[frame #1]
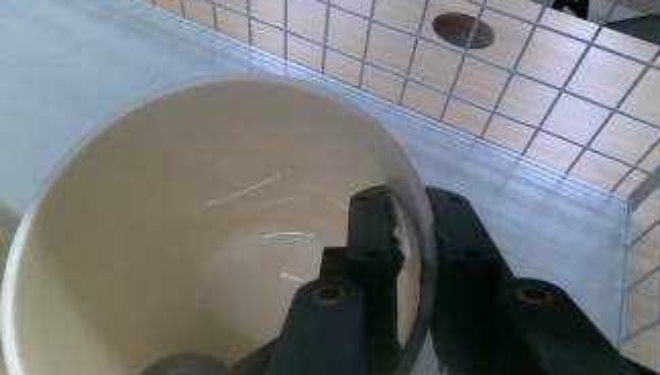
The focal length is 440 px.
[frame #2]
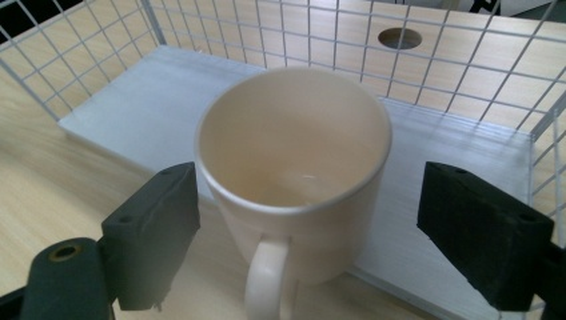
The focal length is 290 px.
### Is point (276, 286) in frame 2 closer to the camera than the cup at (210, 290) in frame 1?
yes

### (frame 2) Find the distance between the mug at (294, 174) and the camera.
about 19.0 cm

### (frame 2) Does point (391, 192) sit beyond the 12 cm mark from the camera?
yes

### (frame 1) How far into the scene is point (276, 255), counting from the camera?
about 18.3 cm

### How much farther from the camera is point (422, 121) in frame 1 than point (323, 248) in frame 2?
12.8 cm

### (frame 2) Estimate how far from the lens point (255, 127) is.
about 16.2 cm

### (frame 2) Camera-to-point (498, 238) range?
about 6.9 cm

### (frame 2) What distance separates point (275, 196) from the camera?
about 18.9 cm

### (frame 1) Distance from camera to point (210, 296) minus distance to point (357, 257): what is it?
about 9.8 cm

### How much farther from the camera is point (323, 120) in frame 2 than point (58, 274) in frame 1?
5.4 cm

